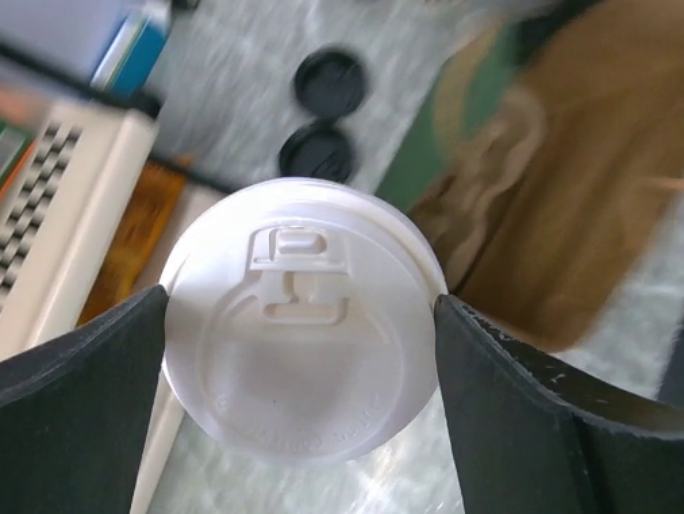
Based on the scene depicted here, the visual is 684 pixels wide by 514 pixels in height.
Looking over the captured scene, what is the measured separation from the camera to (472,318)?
12.1 centimetres

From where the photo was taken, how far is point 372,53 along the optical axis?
62.0 cm

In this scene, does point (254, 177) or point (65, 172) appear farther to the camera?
point (254, 177)

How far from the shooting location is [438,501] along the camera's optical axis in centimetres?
48.6

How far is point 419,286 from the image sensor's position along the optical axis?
143 millimetres

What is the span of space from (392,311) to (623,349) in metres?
0.41

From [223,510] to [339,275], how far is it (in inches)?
18.95

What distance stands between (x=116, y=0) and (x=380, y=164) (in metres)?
0.43

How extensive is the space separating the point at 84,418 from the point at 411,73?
57.3cm

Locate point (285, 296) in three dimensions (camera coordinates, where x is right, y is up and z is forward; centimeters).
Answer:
(-1.5, -1.1, 14.3)

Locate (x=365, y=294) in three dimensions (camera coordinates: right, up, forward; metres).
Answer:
(0.006, -0.010, 0.143)

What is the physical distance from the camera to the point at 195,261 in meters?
0.14

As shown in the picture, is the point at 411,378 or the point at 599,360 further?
the point at 599,360

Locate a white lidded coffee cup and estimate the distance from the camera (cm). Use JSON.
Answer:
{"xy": [303, 317], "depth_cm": 14.5}

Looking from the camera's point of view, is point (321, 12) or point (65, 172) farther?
point (321, 12)

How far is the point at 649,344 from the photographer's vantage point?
18.59 inches

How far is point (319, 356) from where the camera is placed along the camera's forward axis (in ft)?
0.49

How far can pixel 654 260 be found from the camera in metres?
0.49
